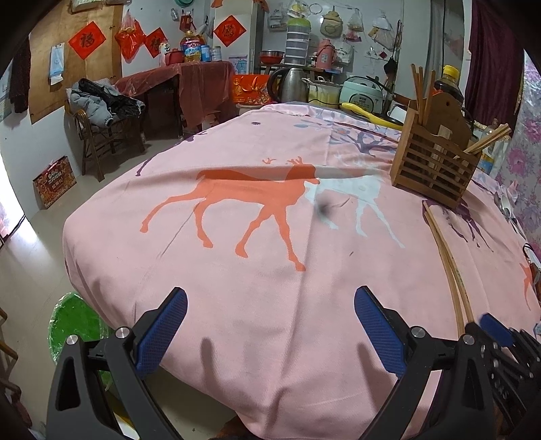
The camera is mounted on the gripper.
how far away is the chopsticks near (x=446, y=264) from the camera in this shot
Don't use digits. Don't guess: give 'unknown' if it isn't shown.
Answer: Eighteen centimetres.
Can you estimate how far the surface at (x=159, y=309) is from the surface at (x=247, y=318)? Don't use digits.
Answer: Seven centimetres.
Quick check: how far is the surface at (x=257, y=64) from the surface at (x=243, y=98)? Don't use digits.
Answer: Sixty-six centimetres.
